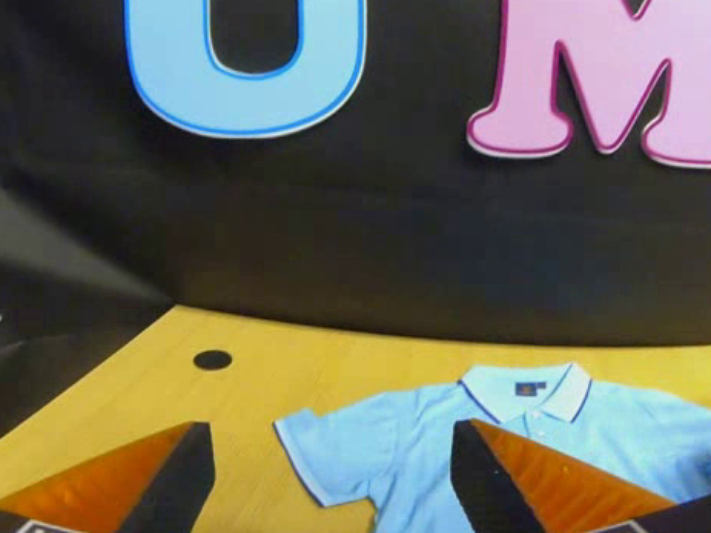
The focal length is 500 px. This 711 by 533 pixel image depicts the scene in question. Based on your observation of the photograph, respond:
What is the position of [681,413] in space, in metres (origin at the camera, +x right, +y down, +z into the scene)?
(0.394, 0.219, 0.488)

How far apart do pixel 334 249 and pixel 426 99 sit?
24.4 centimetres

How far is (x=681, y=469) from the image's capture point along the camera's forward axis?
0.396 m

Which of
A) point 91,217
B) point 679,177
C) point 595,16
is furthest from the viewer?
point 91,217

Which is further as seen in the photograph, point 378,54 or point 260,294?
point 260,294

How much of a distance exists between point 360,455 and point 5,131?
0.681m

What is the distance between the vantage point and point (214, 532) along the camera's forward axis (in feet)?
1.210

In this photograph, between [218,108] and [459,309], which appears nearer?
[218,108]

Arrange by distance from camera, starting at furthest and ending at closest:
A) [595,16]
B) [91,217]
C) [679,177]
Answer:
[91,217]
[679,177]
[595,16]

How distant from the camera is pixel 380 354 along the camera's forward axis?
67.5 cm

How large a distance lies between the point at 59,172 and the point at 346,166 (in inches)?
16.10

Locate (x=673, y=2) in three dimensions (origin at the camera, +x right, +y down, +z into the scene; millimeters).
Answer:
(363, -319, 394)

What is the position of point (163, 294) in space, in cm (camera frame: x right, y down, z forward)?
(-30.6, 5.6, 75.7)

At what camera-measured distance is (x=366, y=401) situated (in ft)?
1.883

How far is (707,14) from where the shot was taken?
391 mm

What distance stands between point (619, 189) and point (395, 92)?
29.0 cm

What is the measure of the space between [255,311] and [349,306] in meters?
0.150

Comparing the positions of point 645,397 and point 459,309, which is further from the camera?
point 459,309

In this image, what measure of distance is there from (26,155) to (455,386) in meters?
0.689

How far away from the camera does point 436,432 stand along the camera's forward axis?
1.698 feet

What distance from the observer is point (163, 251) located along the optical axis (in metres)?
0.685

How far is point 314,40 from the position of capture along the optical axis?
47.4 centimetres

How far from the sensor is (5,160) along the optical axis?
23.31 inches
